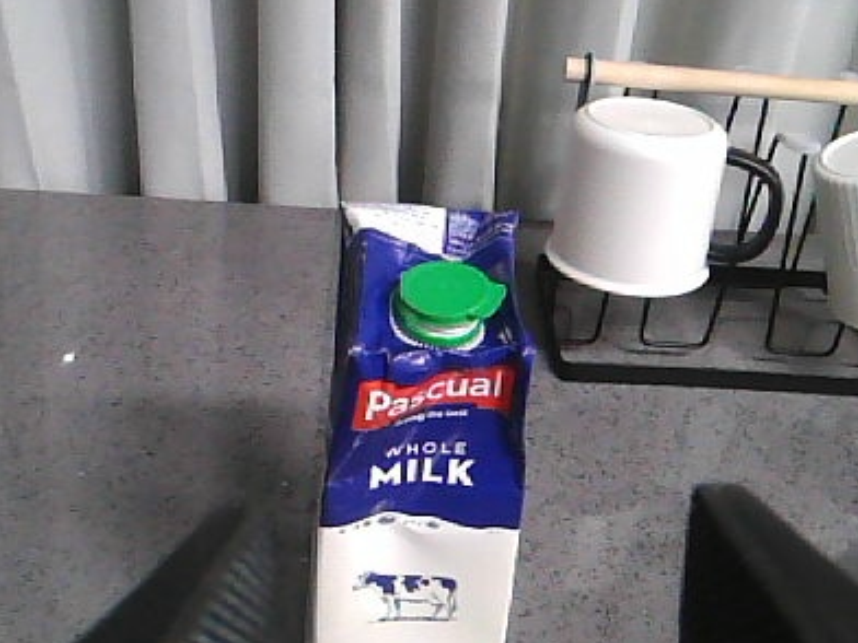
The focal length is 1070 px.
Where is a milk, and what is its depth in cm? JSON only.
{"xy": [421, 495], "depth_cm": 37.5}
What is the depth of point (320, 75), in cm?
74.4
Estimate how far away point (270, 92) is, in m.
0.751
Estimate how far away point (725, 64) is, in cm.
77.5
